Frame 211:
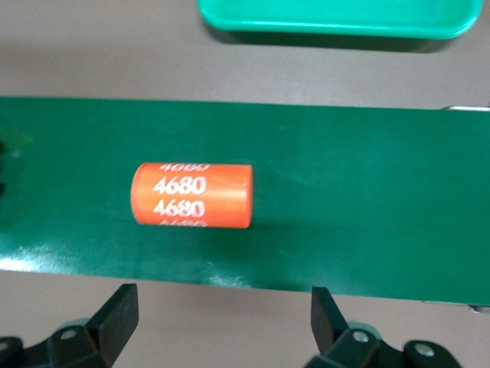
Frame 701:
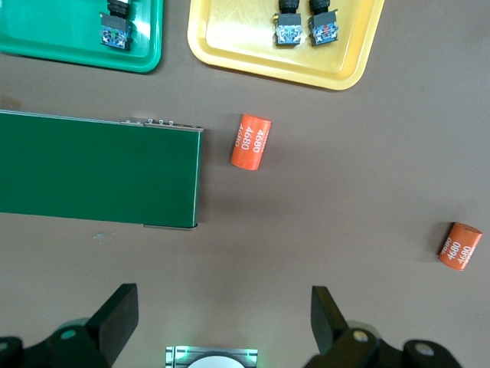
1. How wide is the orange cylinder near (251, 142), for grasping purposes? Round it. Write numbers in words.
Two inches.
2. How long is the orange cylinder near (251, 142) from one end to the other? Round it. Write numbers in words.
Three inches.
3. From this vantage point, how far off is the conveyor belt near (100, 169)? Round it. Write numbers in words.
Seventeen inches.
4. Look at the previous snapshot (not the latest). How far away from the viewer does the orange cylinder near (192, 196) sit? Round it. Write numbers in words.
Four inches.
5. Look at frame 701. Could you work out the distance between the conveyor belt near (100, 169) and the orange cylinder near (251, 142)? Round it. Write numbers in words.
Nine inches.
